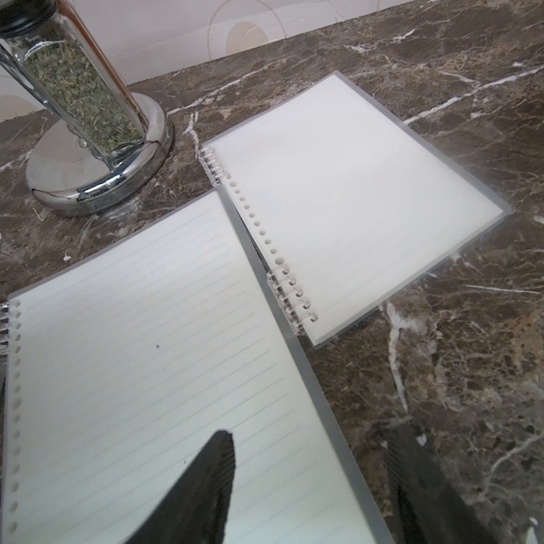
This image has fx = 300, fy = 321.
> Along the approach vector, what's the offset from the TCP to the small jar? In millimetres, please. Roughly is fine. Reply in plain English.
About 184mm along the axis.
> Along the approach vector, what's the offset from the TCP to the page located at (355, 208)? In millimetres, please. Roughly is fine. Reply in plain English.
About 158mm along the axis.
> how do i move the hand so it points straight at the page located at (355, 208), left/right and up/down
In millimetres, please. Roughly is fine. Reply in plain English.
You'd go 32mm to the right and 25mm up.
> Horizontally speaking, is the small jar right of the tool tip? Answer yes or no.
no
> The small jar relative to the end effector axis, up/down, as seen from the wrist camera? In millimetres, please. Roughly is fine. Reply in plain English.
Roughly 122mm up.
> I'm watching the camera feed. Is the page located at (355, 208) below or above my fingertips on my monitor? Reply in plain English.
In the 2D image, the page located at (355, 208) is above the fingertips.
